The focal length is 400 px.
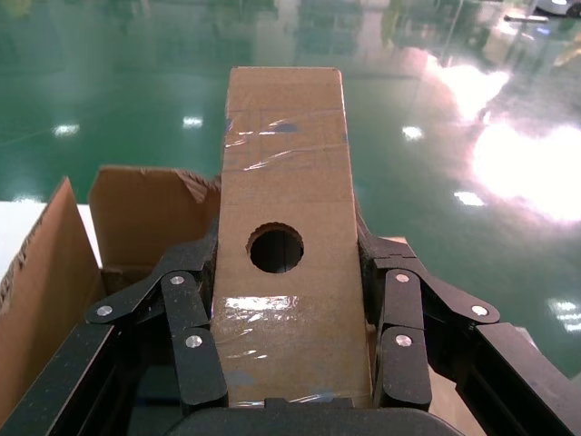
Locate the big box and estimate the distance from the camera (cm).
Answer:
[31, 301], 31.5 cm

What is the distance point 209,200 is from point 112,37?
0.861 m

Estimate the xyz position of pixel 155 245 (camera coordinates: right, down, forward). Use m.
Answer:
(-0.164, 0.034, 0.471)

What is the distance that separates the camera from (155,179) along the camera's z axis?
0.414 m

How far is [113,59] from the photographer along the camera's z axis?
0.960 meters

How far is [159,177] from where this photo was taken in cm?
41.2

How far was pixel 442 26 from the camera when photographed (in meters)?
1.423

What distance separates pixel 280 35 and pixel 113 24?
0.485 meters

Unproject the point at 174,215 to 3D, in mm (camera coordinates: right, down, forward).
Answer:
(-133, -3, 445)

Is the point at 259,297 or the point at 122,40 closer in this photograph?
the point at 259,297

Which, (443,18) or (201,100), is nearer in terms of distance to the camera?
(201,100)

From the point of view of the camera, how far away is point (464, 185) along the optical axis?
80.0cm

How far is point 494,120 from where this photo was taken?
0.999 meters

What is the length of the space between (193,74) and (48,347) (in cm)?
77.5

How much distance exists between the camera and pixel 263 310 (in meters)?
0.127

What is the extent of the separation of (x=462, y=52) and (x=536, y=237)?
0.798m

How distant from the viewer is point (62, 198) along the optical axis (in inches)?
14.66

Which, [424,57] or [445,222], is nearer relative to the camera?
[445,222]
